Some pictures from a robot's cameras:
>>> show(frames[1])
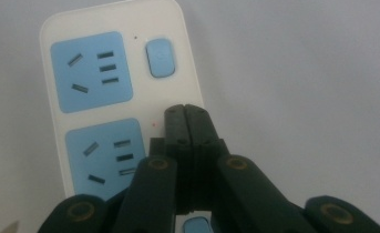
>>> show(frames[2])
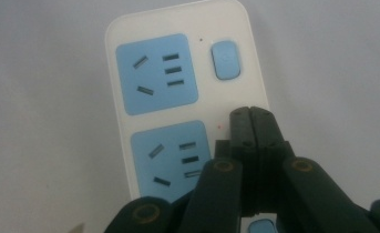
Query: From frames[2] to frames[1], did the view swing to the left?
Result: No
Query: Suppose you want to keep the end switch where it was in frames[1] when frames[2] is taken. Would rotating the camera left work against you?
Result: Yes
